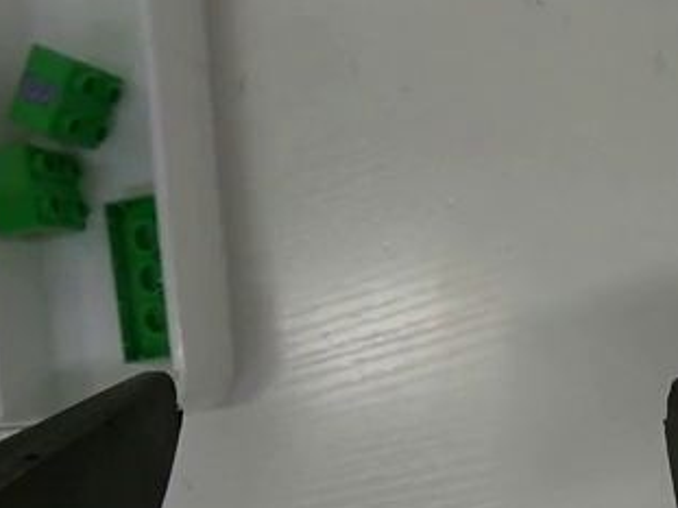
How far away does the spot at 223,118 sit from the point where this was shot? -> Depth: 34.8 cm.
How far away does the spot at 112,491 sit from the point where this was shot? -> Depth: 12.7 cm.
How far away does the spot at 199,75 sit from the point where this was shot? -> Depth: 34.0 cm.
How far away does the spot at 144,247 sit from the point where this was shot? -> Depth: 34.2 cm.
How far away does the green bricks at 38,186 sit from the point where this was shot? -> Depth: 34.0 cm.
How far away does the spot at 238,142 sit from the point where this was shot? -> Depth: 34.5 cm.
